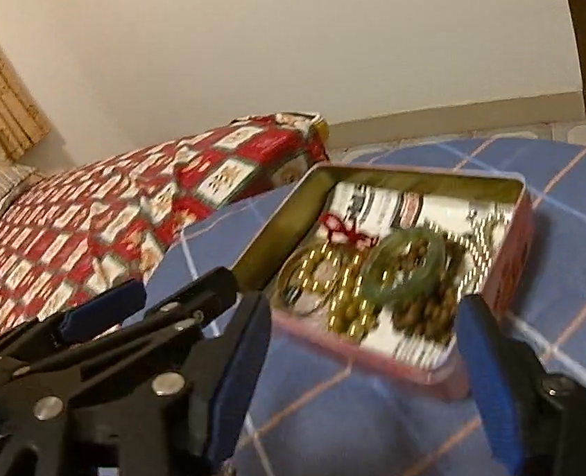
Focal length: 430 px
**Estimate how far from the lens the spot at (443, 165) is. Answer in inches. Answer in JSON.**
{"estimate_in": 14.4}

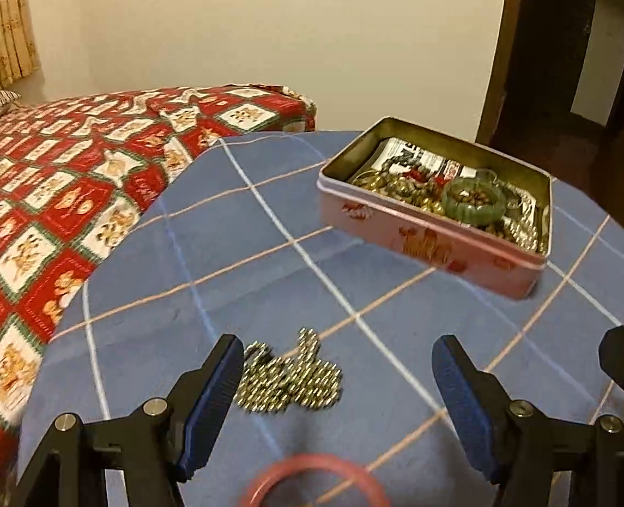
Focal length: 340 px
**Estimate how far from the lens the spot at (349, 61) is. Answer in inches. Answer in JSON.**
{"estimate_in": 49.5}

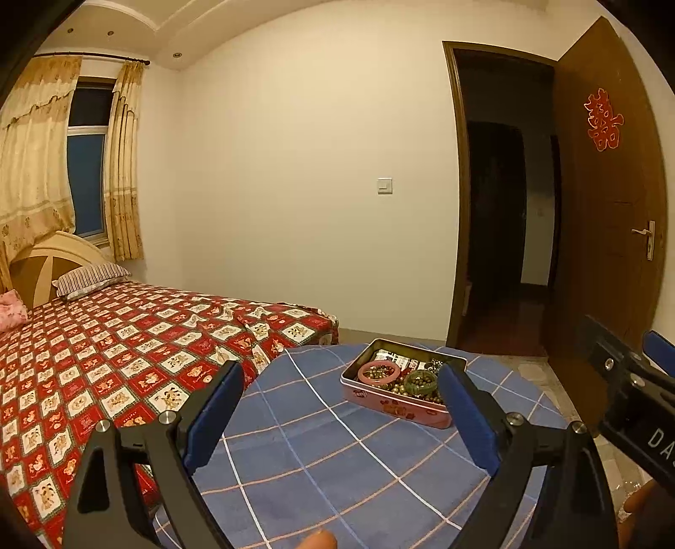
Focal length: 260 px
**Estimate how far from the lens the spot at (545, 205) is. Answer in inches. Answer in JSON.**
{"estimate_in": 90.2}

